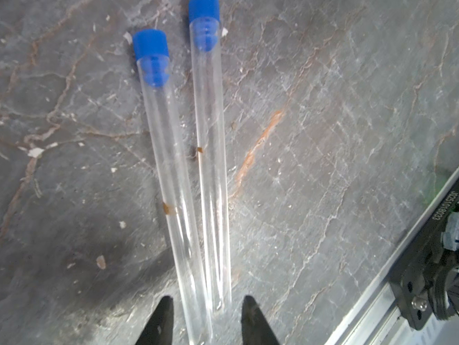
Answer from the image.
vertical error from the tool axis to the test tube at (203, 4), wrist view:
up by 0.108 metres
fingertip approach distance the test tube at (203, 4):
0.077 metres
